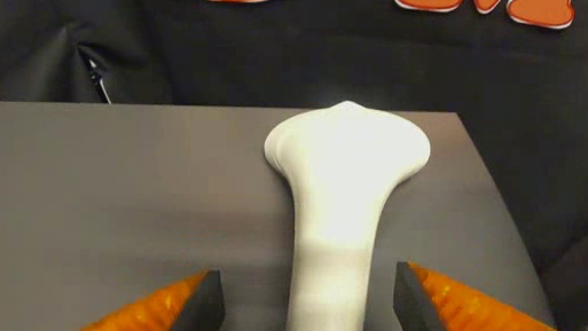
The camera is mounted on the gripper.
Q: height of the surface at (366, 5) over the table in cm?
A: Around 2.0 cm
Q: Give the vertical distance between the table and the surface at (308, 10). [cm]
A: Around 0.0 cm
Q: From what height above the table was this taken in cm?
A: Around 20.9 cm
